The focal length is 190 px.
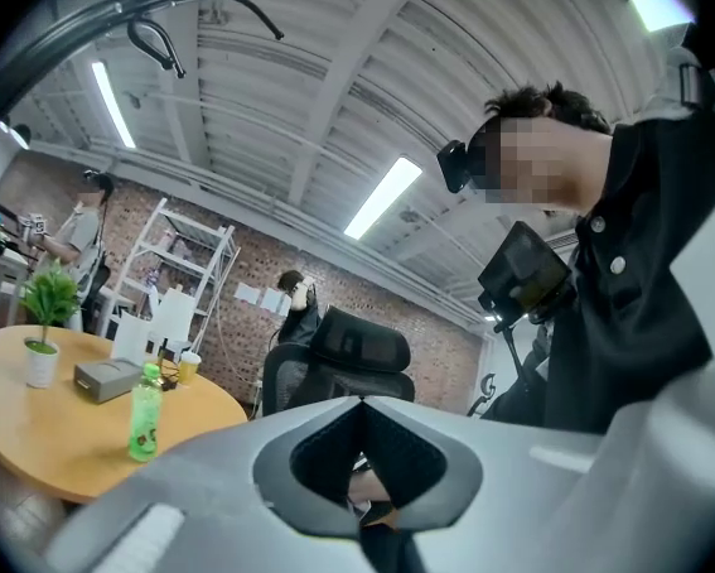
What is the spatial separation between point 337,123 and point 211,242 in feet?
6.655

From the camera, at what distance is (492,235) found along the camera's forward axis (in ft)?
7.017

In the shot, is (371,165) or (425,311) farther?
(425,311)

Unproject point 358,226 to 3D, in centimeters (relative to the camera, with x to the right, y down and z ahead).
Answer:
(1.5, -63.3, 197.1)

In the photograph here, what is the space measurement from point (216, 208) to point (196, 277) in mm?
1045

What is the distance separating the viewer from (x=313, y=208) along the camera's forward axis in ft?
8.967

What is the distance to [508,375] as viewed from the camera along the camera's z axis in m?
3.227

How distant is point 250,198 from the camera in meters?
2.246

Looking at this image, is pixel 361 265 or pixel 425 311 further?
pixel 425 311

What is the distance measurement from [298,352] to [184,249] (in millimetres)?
2783

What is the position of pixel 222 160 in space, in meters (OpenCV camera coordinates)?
(-1.916, -1.839, 2.143)

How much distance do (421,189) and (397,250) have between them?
1074 mm

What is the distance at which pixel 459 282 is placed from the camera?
3.163 metres

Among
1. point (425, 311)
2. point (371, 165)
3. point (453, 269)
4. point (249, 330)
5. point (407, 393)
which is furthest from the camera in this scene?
point (425, 311)

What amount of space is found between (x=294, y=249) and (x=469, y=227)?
2.304 meters

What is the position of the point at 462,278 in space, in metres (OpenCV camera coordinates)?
(1.876, -0.163, 3.190)

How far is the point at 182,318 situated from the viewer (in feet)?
1.807

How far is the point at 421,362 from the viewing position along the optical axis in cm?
332.2

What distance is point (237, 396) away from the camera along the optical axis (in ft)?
6.594

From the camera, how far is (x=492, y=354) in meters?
3.747

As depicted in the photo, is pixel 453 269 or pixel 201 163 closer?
pixel 201 163

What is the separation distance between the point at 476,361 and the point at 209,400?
508.5 cm

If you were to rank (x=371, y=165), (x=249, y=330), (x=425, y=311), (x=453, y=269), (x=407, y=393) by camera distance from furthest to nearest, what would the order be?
(x=425, y=311) > (x=453, y=269) > (x=249, y=330) > (x=371, y=165) > (x=407, y=393)
